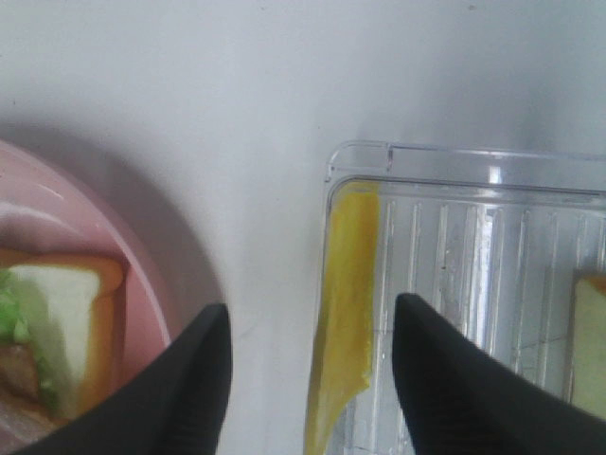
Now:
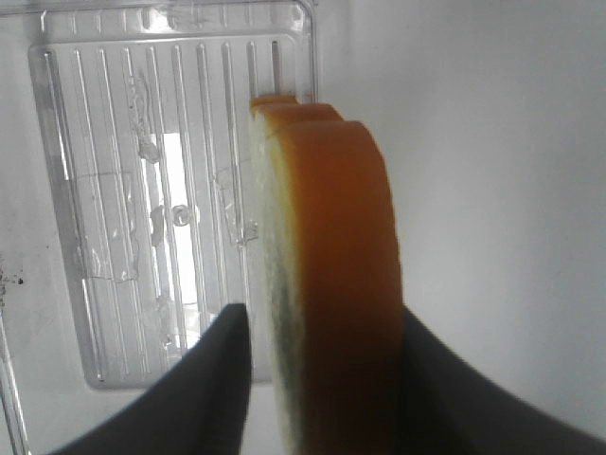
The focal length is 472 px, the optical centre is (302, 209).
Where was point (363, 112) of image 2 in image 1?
out of view
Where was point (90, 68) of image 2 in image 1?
[407, 225]
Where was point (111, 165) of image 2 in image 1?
hidden
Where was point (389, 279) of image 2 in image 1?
moved
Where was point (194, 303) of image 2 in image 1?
out of view
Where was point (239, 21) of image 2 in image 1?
[573, 195]
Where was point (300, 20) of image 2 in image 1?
out of view
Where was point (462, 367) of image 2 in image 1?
on the gripper
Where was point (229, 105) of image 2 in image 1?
[547, 277]
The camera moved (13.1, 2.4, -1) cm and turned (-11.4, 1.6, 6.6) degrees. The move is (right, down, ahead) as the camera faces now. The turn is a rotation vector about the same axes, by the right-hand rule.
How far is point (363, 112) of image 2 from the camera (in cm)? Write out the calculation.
Same point in image 1: out of view, so can't triangulate
Estimated depth ≈ 21.6 cm
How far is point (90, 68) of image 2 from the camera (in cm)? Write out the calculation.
Same point in image 1: (407, 225)
Lens distortion: small
Corrected for the turn = (407, 225) rotated by (11.4, -1.6, -6.6) degrees = (390, 119)
Parallax in x = 390 - 90 = 300 px
Pixels from centre = 390 - 302 = 88 px
Depth = (focal length × move right - pixels from centre × move ahead) / parallax = (472 × 13.1 - 88 × (-1)) / 300 = (6183.2 - (-88)) / 300 = 6271.2 / 300 = 20.9 cm
